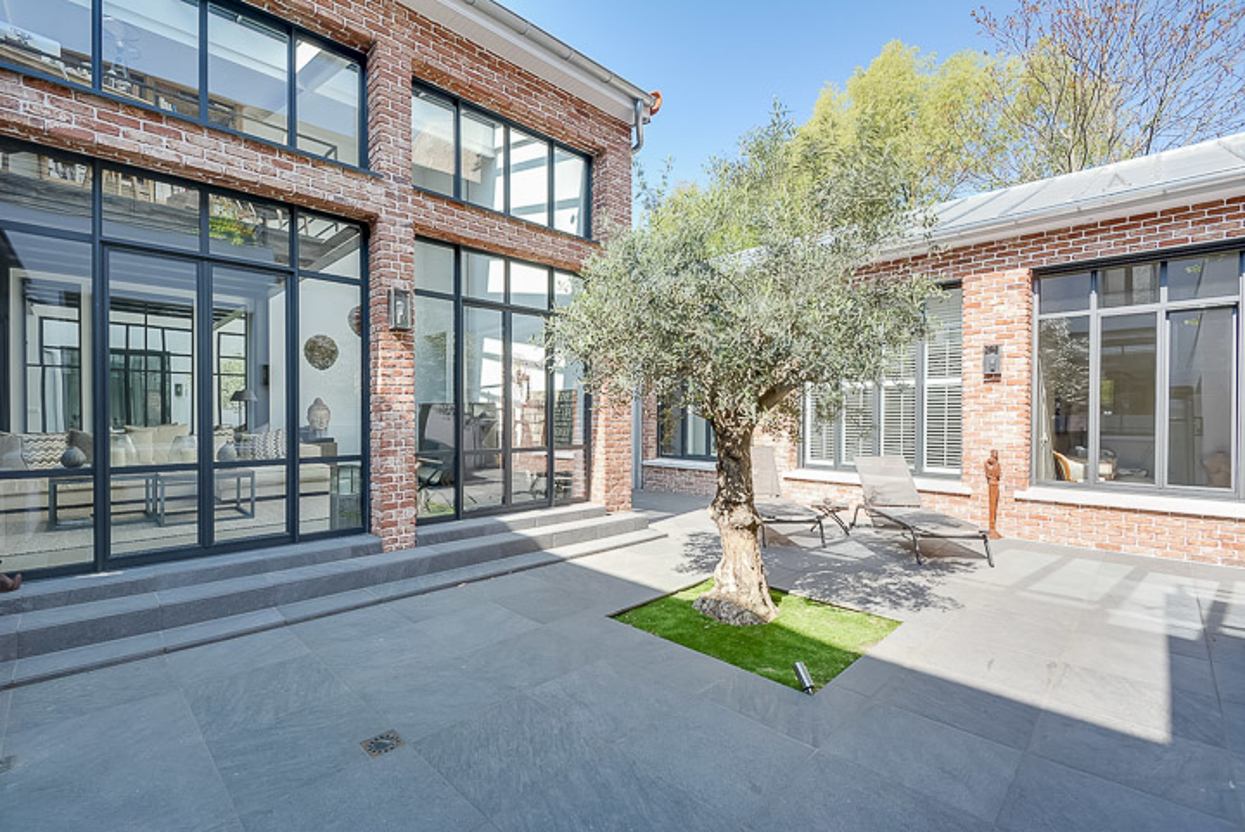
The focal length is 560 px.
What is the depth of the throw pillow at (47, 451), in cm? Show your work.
Endpoints: (20, 449), (67, 449)
True size ≈ 32.7 cm
Apparent size = 67 - 20 = 47 px
Depth = focal length × true size / apparent size = 560 × 32.7 / 47 = 389.6 cm
